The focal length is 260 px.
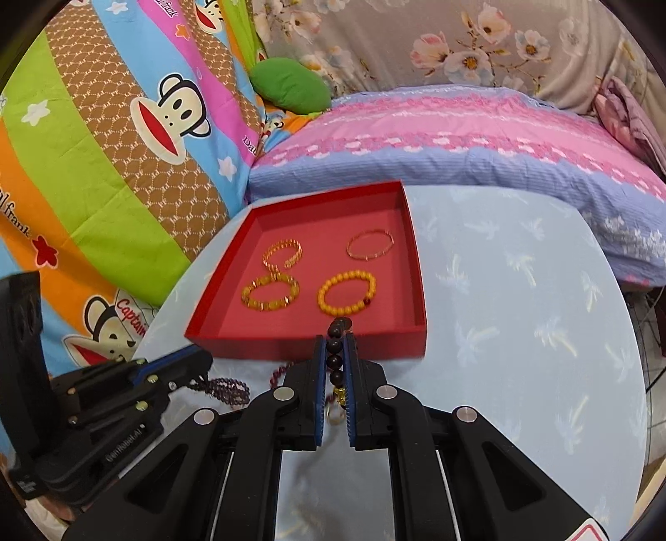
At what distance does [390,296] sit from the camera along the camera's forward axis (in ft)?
0.868

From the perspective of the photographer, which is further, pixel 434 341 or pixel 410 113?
pixel 410 113

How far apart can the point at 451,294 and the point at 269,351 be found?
0.188 metres

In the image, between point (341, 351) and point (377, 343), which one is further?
point (377, 343)

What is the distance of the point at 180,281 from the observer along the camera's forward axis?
0.398m

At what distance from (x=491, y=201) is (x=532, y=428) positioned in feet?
1.037

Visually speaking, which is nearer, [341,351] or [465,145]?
[341,351]

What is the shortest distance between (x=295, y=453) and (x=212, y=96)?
71.3 centimetres

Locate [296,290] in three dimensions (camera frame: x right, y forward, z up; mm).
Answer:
(-45, 302, -12)

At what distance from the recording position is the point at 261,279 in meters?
0.330

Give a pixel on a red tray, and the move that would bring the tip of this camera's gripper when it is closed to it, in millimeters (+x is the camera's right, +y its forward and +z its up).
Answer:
[291, 348], offset (-38, 87, -23)

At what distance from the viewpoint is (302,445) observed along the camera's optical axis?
0.065 metres

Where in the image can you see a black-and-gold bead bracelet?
(336, 346)

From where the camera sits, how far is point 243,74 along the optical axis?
0.614 metres

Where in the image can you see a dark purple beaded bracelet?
(227, 389)

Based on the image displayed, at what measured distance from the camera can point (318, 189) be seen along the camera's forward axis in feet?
1.703

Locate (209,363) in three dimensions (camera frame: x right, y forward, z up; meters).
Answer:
(-0.086, 0.158, -0.058)

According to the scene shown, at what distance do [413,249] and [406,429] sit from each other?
8.37 inches

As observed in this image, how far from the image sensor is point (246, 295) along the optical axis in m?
0.320

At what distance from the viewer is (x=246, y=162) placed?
560mm

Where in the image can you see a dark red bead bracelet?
[278,373]
